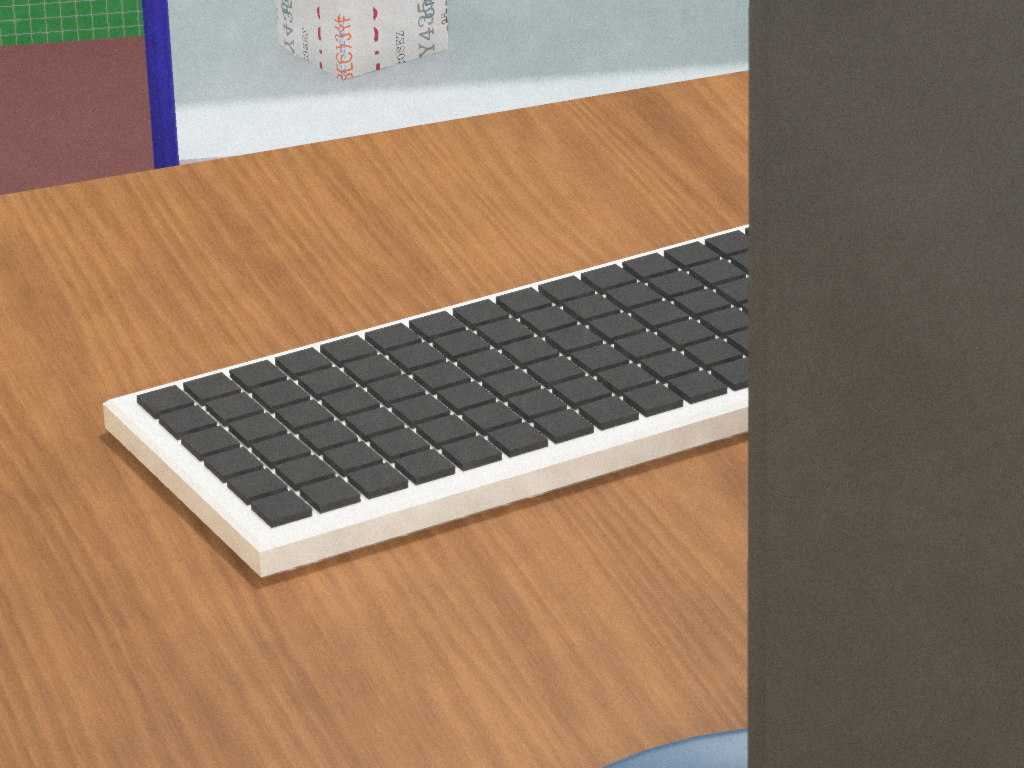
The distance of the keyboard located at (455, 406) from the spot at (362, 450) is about 5 cm.
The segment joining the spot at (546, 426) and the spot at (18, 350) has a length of 23 cm.
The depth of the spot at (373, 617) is 133 cm.
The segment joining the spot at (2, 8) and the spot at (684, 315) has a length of 223 cm.
